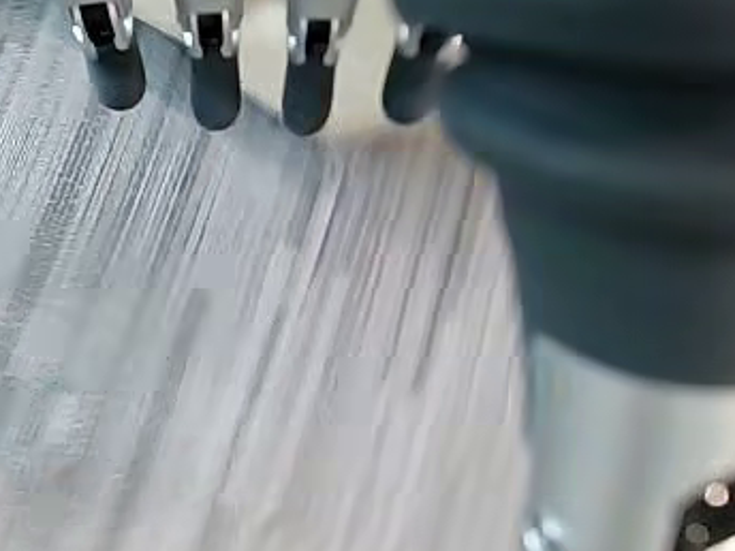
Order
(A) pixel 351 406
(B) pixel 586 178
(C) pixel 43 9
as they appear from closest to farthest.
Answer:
1. (B) pixel 586 178
2. (C) pixel 43 9
3. (A) pixel 351 406

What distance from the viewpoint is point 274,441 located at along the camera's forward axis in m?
0.771

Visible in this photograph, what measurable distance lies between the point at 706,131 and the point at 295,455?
0.779 m

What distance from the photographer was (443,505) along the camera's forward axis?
3.142ft

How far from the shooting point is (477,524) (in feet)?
3.313

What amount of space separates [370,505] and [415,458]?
0.291 ft

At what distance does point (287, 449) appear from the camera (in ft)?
2.569

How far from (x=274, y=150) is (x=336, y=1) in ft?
2.009

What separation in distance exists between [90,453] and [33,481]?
0.054 metres

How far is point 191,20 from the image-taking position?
0.539 ft

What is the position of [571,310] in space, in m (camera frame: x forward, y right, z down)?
(0.069, 0.020, 0.003)

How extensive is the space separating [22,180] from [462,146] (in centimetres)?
60.5

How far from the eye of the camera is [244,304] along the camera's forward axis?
73.3cm

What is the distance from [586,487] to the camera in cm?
7.5

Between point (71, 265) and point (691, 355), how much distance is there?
632 millimetres

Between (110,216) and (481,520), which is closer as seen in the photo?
(110,216)

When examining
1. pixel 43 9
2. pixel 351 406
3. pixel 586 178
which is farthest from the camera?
pixel 351 406

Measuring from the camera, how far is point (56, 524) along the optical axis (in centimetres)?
62.7

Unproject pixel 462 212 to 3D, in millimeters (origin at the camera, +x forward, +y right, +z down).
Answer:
(946, 132, -90)

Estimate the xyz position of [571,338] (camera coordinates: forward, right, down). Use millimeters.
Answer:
(70, 20, 6)

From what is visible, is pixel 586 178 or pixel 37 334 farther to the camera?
pixel 37 334

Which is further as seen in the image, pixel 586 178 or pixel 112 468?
pixel 112 468

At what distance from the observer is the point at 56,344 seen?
61.3 cm
